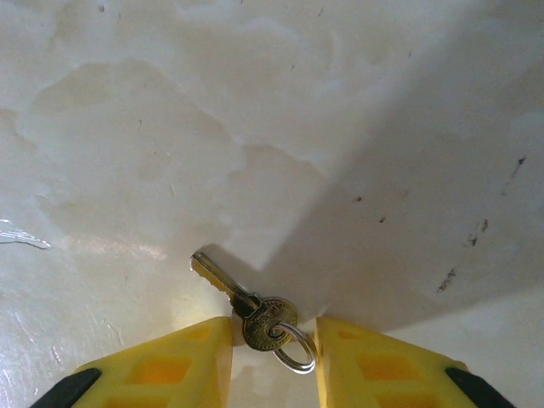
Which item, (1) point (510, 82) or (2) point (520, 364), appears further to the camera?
(2) point (520, 364)

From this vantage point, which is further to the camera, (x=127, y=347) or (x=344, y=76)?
(x=127, y=347)

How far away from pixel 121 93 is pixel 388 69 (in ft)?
0.187

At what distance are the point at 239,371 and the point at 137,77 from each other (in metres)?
0.082

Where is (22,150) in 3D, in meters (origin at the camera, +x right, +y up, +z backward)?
(-0.058, 0.013, -0.077)

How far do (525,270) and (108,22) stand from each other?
0.373 ft

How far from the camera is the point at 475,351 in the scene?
9.4 cm

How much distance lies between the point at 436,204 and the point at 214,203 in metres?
0.053

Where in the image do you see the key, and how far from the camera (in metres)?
[242, 299], 0.088 metres

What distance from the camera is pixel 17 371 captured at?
99 mm

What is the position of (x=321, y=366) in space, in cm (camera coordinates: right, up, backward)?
(1.3, -4.1, -8.6)

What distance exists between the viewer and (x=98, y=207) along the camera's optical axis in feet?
0.266

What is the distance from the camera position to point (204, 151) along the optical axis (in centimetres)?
7.6

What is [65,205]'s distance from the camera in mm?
81

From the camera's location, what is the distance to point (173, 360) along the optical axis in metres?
0.071

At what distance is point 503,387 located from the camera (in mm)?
98

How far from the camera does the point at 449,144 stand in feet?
0.245

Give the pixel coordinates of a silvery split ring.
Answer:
(295, 352)
